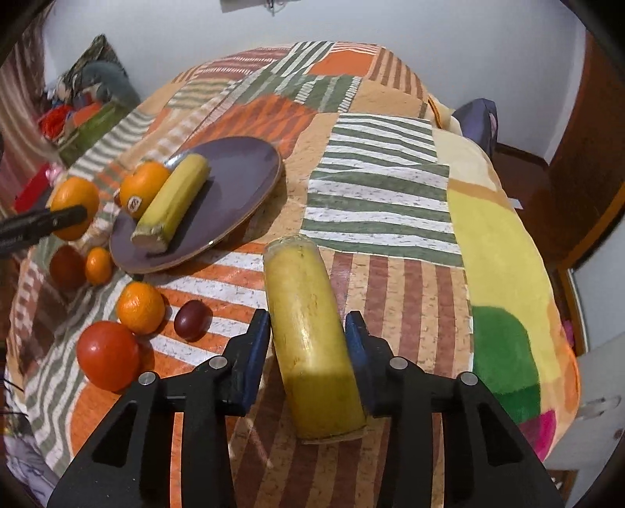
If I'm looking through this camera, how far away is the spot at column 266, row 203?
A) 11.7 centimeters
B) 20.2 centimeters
B)

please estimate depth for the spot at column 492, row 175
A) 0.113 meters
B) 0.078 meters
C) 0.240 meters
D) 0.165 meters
C)

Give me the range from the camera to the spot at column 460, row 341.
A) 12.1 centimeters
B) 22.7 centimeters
A)

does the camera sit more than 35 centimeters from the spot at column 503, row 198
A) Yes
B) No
B)

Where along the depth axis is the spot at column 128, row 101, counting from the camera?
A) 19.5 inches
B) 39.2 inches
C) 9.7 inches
B)

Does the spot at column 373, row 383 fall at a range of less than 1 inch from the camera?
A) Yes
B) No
B)

